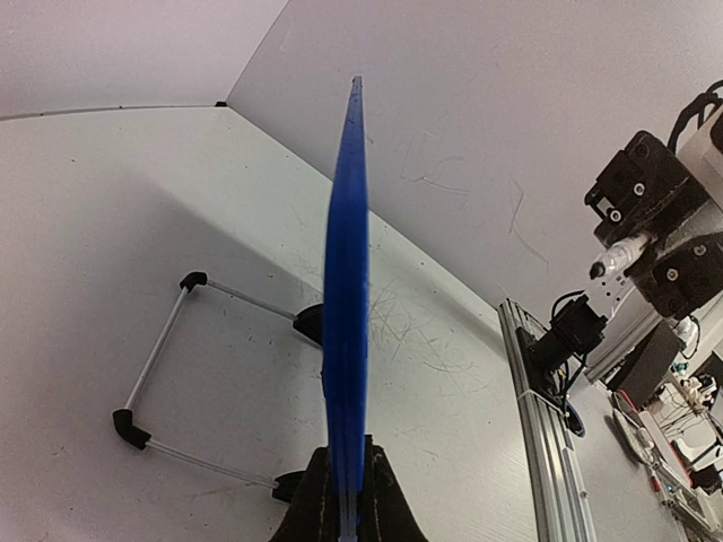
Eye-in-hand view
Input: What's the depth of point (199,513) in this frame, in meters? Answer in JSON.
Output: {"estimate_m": 0.166}
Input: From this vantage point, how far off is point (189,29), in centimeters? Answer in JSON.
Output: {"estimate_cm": 49.7}
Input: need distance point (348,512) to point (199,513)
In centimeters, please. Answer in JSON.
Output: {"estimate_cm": 15.1}
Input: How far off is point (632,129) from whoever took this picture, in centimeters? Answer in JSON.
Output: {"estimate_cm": 59.5}
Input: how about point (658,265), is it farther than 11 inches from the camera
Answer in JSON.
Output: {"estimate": false}
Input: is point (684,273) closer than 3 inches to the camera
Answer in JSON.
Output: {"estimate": false}
